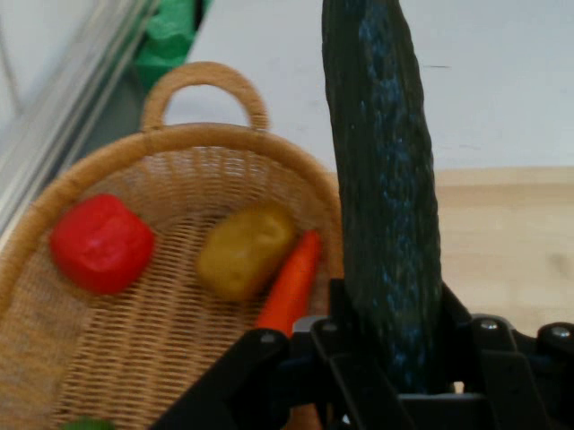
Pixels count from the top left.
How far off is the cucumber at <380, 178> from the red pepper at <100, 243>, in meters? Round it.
0.30 meters.

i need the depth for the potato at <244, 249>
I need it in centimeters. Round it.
40 centimeters.

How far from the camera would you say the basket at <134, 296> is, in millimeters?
442 millimeters.

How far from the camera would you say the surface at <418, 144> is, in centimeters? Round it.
15 centimeters.

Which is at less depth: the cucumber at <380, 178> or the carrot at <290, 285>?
The cucumber.

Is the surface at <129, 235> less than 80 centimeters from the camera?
Yep.

